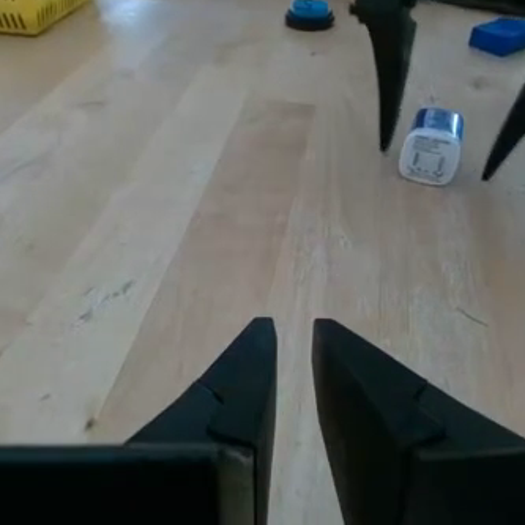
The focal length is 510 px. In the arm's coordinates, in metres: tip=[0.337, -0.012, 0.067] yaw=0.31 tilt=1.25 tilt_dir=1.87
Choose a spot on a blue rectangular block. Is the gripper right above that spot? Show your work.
Blue rectangular block: pixel (508, 35)
Where the gripper would land: (268, 499)
Error right in the image ≈ 0.208 m
Error up in the image ≈ 0.364 m
Image right, in the arm's axes = (cos(yaw), sin(yaw)) = (cos(0.31), sin(0.31)) = (0.952, 0.305)
Image up, in the arm's axes = (-sin(yaw), cos(yaw)) = (-0.305, 0.952)
Move = error right · image right + error up · image up = 0.208 · (0.952, 0.305) + 0.364 · (-0.305, 0.952) = (0.087, 0.410) m
Goal = tip + move = (0.337, -0.012) + (0.087, 0.410) = (0.424, 0.398) m
Length of the move = √(0.087² + 0.410²) = 0.419 m
Lined up (within 0.02 m)? 0.419 ≥ 0.02, so no
